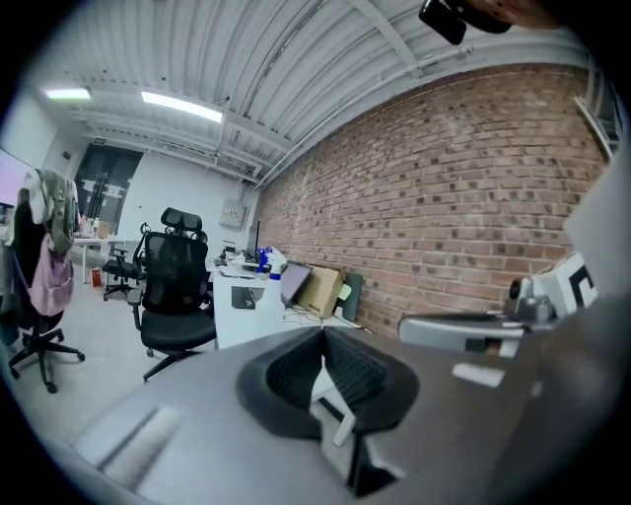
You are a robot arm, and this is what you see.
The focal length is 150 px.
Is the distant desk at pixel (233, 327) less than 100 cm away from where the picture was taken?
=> yes
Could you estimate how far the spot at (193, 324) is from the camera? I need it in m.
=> Depth: 0.785 m.
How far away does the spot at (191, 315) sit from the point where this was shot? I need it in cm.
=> About 88.2 cm.
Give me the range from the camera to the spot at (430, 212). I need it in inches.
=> Roughly 23.7 in.
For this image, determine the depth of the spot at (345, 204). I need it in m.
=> Approximately 1.056 m.
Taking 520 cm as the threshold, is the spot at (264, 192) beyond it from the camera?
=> no
